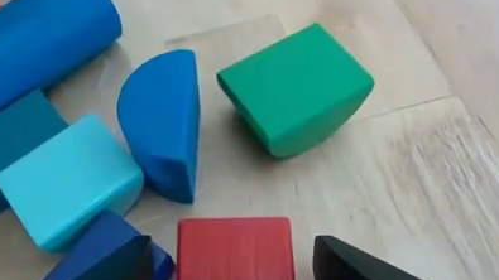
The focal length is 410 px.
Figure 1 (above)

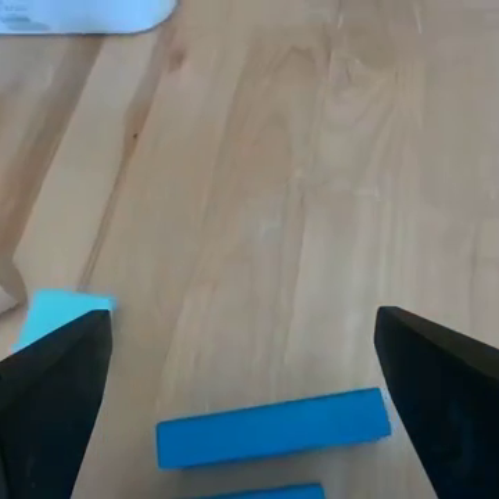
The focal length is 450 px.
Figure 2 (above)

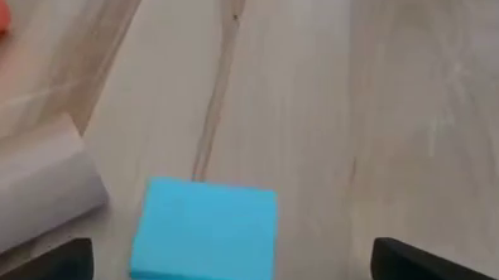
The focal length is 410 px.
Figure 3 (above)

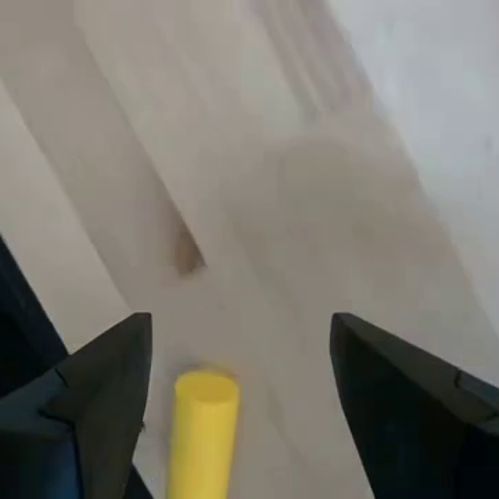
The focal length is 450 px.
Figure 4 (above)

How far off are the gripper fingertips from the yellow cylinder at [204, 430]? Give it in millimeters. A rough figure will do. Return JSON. {"result_mm": 108}
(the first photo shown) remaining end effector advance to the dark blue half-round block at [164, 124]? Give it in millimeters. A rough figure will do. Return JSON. {"result_mm": 10}
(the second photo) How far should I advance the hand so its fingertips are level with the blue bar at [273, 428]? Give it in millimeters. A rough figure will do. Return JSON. {"result_mm": 22}
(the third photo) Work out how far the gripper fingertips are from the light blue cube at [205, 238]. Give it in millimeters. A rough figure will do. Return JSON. {"result_mm": 10}
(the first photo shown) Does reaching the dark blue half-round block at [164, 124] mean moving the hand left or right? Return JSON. {"result": "left"}
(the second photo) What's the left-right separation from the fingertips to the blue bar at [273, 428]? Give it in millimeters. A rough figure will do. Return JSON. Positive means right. {"right_mm": 13}
